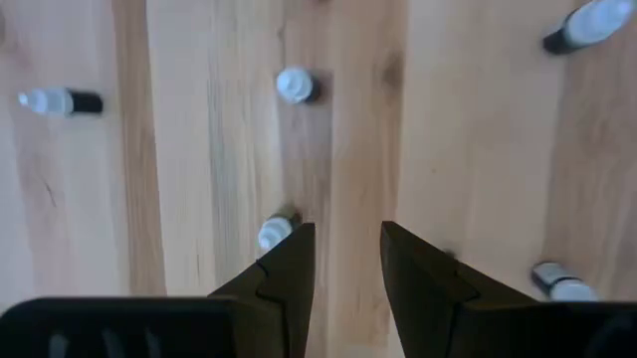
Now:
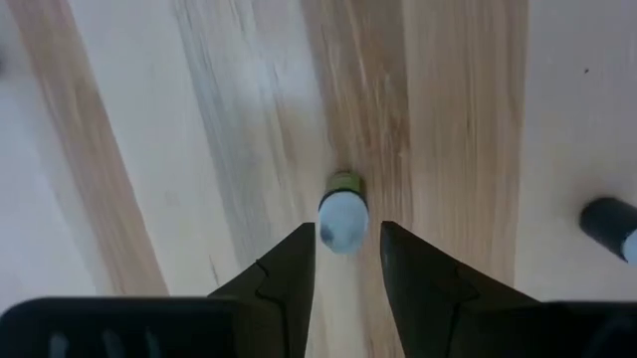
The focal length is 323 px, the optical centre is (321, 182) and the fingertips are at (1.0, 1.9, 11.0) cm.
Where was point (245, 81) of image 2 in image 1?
[239, 142]
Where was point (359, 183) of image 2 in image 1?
[296, 215]
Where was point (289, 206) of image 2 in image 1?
[253, 226]
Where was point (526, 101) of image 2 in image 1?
[400, 181]
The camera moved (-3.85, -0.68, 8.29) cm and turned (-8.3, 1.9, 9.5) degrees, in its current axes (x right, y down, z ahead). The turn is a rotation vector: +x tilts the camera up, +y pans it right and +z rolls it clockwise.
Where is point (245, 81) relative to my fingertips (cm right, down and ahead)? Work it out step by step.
Same point in image 1: (239, 142)
Lens distortion: small
Corrected for the turn = (239, 142) rotated by (8.3, -1.9, -9.5) degrees = (216, 109)
Shift in x = 216 - 245 = -29 px
Pixels from centre = 216 - 321 = -105 px
Depth = (focal length * move right - pixels from centre * move ahead) / shift = (323 * (-3.85) - (-105) * 8.29) / (-29) = (-1243.55 - (-870.45)) / (-29) = -373.1 / (-29) = 12.9 cm
Right of the camera = (x - centre x) * depth / focal length = (245 - 321) * 12.9 / 323 = -3.0 cm
Down from the camera = (y - centre y) * depth / focal length = (81 - 182) * 12.9 / 323 = -4.0 cm
Offset = (right, down, depth) - fingertips = (-3.0, -4.0, 12.9) - (1.0, 1.9, 11.0) = (-4.0, -5.9, 1.9) cm
Would closing now pinch that exact spot? no
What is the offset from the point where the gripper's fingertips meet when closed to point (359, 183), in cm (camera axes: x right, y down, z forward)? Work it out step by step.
Same point in image 1: (296, 215)
Lens distortion: small
Corrected for the turn = (296, 215) rotated by (8.3, -1.9, -9.5) degrees = (287, 173)
Shift in x = 287 - 359 = -72 px
Pixels from centre = 287 - 321 = -34 px
Depth = (focal length * move right - pixels from centre * move ahead) / shift = (323 * (-3.85) - (-34) * 8.29) / (-72) = (-1243.55 - (-281.86)) / (-72) = -961.69 / (-72) = 13.4 cm
Right of the camera = (x - centre x) * depth / focal length = (359 - 321) * 13.4 / 323 = 1.6 cm
Down from the camera = (y - centre y) * depth / focal length = (183 - 182) * 13.4 / 323 = 0.0 cm
Offset = (right, down, depth) - fingertips = (1.6, 0.0, 13.4) - (1.0, 1.9, 11.0) = (0.6, -1.9, 2.4) cm
Would closing now pinch that exact spot? no
